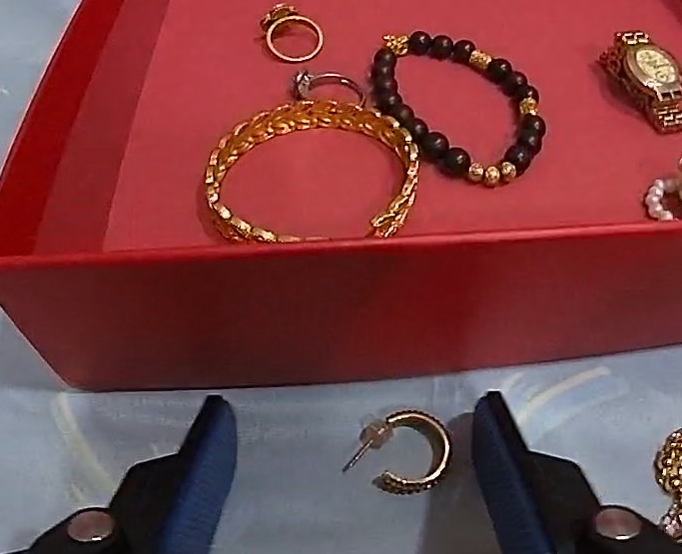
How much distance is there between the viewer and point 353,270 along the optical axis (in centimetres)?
9.9

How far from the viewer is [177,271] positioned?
0.097 meters

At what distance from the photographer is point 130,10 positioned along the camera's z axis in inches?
7.28

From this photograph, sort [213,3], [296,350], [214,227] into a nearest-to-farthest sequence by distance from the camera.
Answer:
[296,350]
[214,227]
[213,3]

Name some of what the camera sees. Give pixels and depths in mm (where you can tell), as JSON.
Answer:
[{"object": "gold bangle", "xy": [308, 174]}, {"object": "gold watch", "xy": [643, 78], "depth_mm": 179}, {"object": "red box", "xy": [450, 298], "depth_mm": 108}, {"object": "dark bead bracelet", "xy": [454, 103]}, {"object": "gold hoop earring", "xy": [415, 448]}]

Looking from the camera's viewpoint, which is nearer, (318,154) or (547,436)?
(547,436)

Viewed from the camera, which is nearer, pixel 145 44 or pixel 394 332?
pixel 394 332

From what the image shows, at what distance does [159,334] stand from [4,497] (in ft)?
0.187

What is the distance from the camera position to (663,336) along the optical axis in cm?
13.0

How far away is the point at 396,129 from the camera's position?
173 millimetres

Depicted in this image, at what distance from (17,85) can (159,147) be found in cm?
8.4

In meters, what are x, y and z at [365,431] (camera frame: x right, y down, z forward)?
(0.005, 0.033, 0.127)

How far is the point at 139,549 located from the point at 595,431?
0.097 meters

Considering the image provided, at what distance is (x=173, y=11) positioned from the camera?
0.230m

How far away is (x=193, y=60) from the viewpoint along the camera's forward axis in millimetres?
207

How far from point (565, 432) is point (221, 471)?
0.073m

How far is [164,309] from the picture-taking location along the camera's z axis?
4.18 inches

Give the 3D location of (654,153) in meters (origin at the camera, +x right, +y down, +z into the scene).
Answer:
(0.101, -0.039, 0.177)
